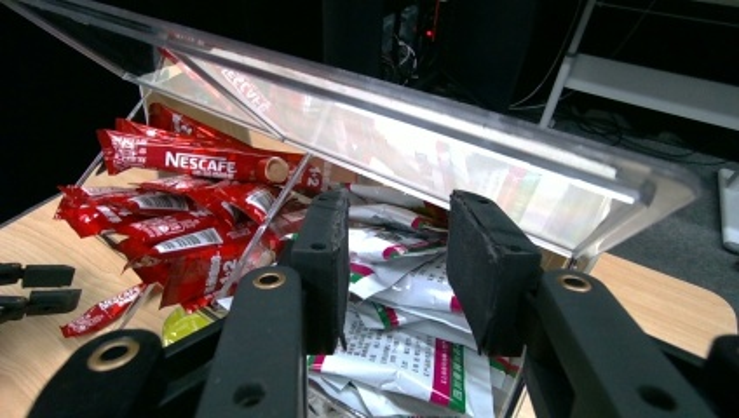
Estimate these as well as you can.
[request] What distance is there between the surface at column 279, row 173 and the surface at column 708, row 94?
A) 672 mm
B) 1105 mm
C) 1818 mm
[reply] C
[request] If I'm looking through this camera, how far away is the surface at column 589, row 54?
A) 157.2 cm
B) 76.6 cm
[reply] A
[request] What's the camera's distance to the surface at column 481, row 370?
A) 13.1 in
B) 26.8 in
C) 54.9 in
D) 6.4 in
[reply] D
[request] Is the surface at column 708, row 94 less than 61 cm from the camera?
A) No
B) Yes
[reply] A
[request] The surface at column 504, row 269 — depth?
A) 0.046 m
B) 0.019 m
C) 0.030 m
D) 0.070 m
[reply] D
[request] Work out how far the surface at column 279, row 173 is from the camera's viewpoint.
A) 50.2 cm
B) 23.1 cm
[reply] B
